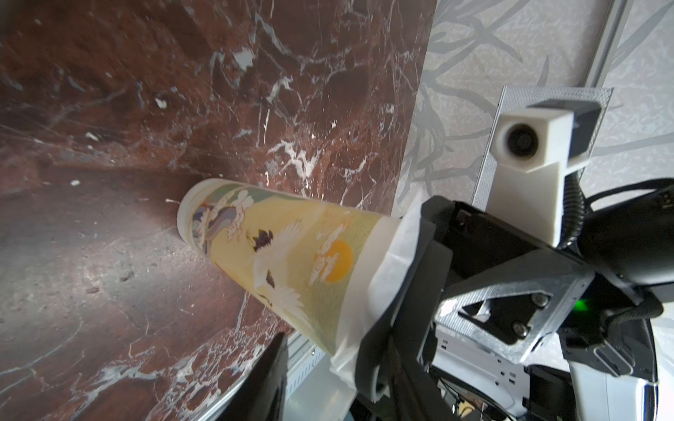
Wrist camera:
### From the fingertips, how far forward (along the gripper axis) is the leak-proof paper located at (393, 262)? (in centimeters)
approx. 1.4 cm

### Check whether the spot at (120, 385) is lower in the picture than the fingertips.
yes

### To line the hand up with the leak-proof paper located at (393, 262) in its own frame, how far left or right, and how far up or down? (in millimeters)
right 24 mm, up 27 mm

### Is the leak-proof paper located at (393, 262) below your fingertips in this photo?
no

